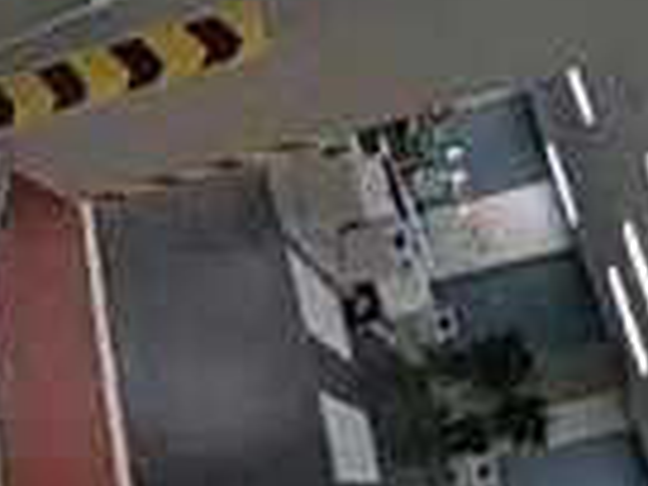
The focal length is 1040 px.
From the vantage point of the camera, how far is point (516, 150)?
46.778ft

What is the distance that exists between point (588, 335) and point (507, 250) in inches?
59.30

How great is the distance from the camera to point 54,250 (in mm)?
3114

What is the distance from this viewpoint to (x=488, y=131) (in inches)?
562.28

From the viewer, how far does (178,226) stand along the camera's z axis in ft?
14.831

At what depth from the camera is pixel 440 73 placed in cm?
273.6

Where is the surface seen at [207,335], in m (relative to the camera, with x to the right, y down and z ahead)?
(-0.516, 0.397, 4.548)

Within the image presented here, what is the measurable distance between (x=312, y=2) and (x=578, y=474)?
13.086 metres

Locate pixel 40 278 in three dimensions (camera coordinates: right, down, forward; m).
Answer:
(-0.832, 0.109, 2.987)

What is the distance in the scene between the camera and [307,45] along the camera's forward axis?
2.389 m

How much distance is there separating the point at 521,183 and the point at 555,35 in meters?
11.772

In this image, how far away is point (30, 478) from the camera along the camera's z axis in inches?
104.30

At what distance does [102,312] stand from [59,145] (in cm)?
88.4

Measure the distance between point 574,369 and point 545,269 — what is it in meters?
1.319

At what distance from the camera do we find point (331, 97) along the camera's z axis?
2713 millimetres

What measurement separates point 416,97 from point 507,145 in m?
11.636

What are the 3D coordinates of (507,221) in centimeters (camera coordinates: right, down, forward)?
(232.0, -32.7, 1430.6)

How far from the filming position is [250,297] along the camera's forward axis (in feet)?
18.061
